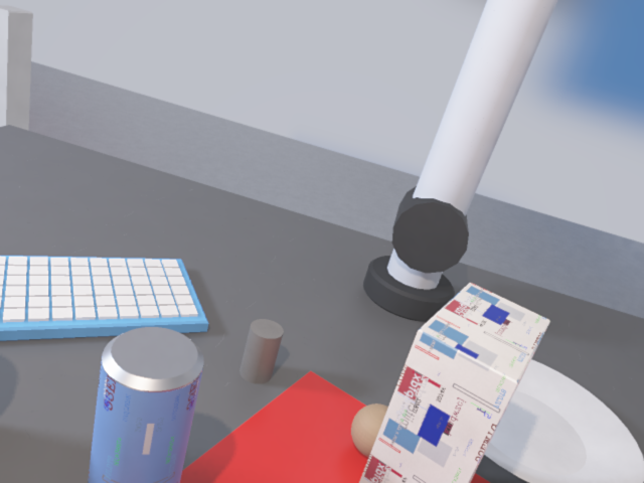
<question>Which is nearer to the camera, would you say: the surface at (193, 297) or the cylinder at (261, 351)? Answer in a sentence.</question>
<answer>Of the surface at (193, 297) and the cylinder at (261, 351), the one in front from the camera's view is the cylinder at (261, 351).</answer>
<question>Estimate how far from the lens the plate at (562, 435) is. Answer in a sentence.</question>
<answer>The plate at (562, 435) lies at roughly 53.4 cm from the camera.</answer>
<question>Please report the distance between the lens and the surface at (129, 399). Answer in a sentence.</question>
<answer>Seen from the camera, the surface at (129, 399) lies at a depth of 27.1 cm.</answer>
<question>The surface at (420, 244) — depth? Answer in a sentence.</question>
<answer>From where the picture was taken, the surface at (420, 244) is about 64.4 cm away.</answer>
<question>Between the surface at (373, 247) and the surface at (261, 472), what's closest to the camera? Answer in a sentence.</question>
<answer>For the surface at (373, 247) versus the surface at (261, 472), closer to the camera is the surface at (261, 472).</answer>
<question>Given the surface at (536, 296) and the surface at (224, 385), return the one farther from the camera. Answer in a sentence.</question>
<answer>Ranking the surface at (536, 296) and the surface at (224, 385) by depth, the farther comes out as the surface at (536, 296).</answer>
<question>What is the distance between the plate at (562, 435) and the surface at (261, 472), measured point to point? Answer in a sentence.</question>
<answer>The actual distance between the plate at (562, 435) and the surface at (261, 472) is close to 31.2 cm.</answer>
